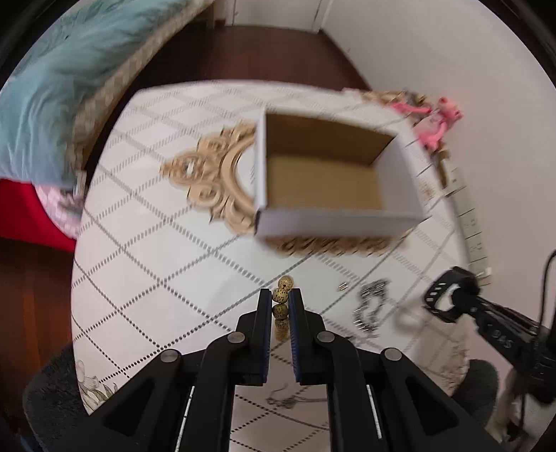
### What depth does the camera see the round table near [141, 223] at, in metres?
0.211 metres

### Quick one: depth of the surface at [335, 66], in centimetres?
129.2 centimetres

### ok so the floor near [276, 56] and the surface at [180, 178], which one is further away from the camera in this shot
the floor near [276, 56]

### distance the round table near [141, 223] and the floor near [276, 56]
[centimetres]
155.5 centimetres

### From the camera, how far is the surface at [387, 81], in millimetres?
918 millimetres

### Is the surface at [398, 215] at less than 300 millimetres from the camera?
yes

